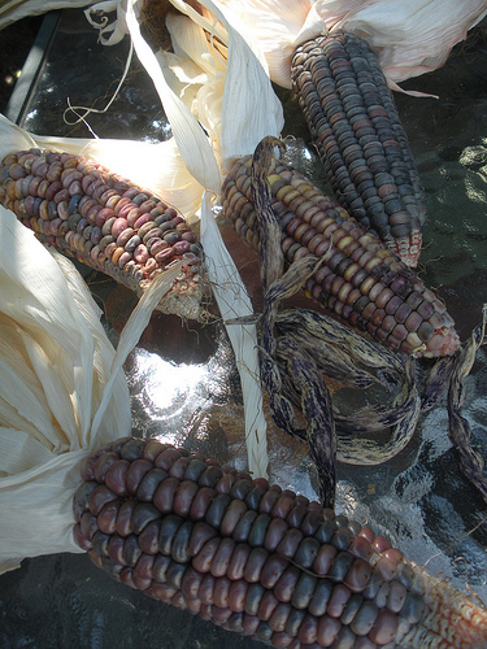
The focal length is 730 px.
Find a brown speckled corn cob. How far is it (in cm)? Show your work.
Pixel: (361, 138)
Endpoints: (320, 36), (413, 265)
Size in the image = √((413 - 320)² + (265 - 36)²) = 247 px
Real size ≈ 11.5 cm
Depth = focal length · real size / size in the image = 730 · 11.5 / 247 = 34.0 cm
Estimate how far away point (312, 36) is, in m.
0.374
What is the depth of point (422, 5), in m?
0.367
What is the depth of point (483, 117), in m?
0.376
